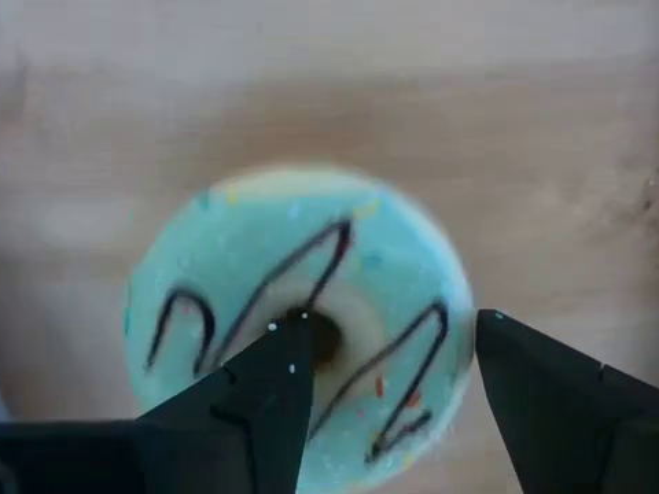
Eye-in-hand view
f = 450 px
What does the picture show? A donut with light turquoise icing, dark zigzag lines and colorful sprinkles sits on a wood-look surface between two black gripper fingers.
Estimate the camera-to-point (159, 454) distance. about 3.8 cm
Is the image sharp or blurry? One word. Blurry
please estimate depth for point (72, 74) about 10.8 cm
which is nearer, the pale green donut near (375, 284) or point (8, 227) the pale green donut near (375, 284)
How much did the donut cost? The photo can't show its price.
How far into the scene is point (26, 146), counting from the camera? about 11.1 cm
